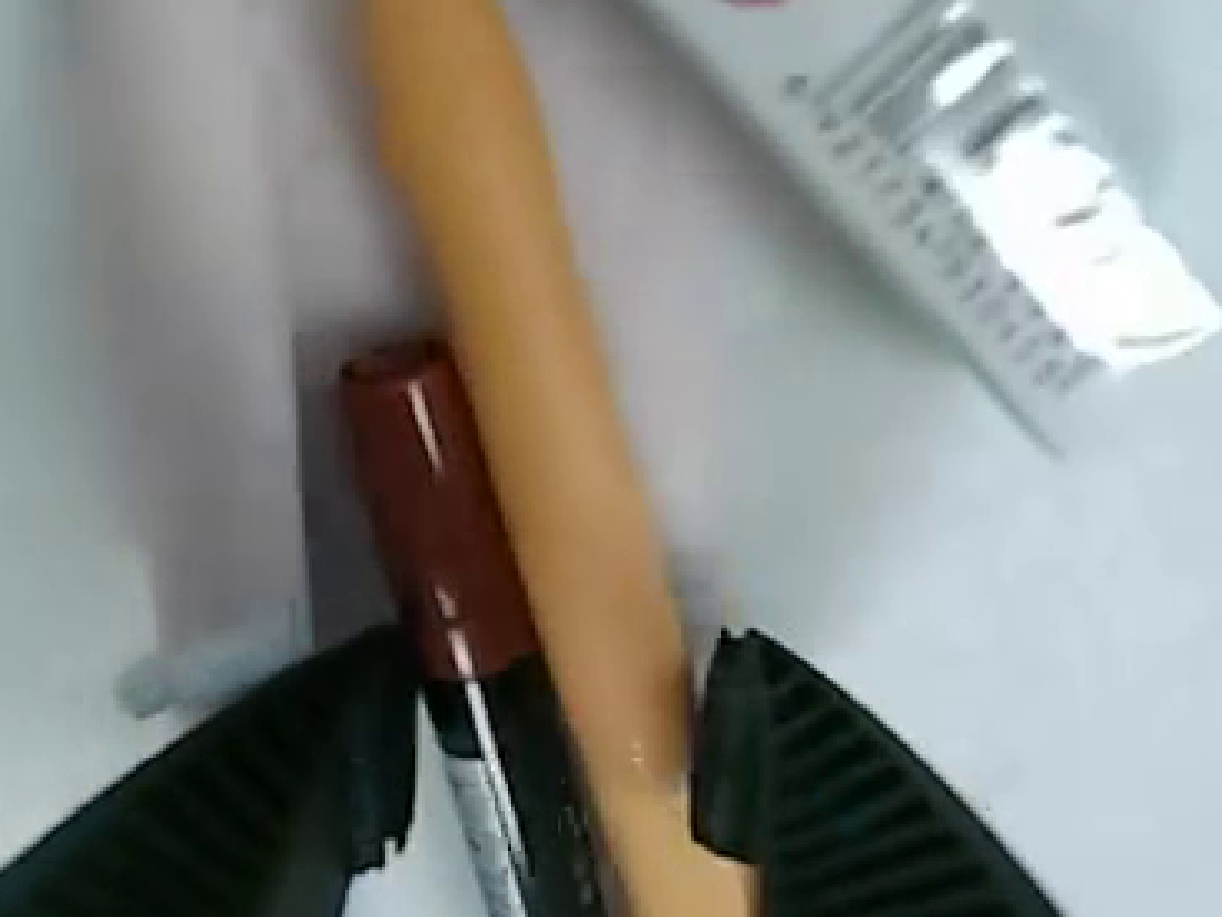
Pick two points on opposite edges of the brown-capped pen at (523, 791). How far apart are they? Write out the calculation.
Physical span ~ 1.1 cm
Edges: (458, 812), (575, 776)
Span in the image = sqrt((575 - 458)**2 + (812 - 776)**2) = 122 px
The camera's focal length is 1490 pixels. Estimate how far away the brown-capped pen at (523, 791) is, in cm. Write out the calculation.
Distance from the camera = focal length * physical span / span in the image = 1490 * 1.1 / 122 = 13.4 cm
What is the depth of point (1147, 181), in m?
0.134
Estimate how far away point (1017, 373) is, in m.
0.127
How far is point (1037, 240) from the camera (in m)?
0.122
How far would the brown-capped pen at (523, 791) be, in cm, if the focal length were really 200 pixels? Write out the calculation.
Distance from the camera = focal length * physical span / span in the image = 200 * 1.1 / 122 = 1.8 cm
